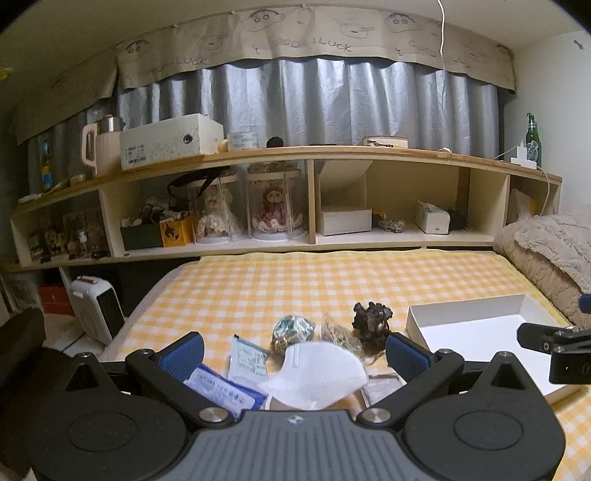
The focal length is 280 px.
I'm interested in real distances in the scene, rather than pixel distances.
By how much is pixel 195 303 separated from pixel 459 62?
1.350 m

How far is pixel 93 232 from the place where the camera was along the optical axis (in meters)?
0.859

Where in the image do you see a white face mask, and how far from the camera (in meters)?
(317, 373), 0.358 meters

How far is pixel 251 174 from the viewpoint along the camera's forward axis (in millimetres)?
803

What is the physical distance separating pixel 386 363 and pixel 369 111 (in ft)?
3.065

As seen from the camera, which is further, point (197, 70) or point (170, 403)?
point (197, 70)

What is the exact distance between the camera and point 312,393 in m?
0.336

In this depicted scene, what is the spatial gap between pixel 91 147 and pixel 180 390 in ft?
3.295

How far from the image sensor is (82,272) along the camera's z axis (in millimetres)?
867

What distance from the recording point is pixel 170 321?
507mm

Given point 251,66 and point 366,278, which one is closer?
point 366,278

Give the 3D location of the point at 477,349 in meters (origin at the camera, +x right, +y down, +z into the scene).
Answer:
(0.337, 0.147, 0.414)

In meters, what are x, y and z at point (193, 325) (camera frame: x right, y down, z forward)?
(-0.198, 0.109, 0.505)

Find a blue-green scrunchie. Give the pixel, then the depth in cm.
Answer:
(293, 329), 43.0 cm

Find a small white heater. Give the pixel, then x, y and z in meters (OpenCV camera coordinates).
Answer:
(98, 306), at (-0.601, 0.113, 0.684)

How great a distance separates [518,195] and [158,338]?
1.325 metres

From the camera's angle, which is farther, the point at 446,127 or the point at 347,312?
the point at 446,127

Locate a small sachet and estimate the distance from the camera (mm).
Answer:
[249,357], 411 mm

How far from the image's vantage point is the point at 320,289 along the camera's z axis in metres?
0.632

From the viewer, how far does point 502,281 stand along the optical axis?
61.1 centimetres

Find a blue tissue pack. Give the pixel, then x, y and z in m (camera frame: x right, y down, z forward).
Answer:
(221,390), at (-0.093, 0.151, 0.316)

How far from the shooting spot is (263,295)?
611mm
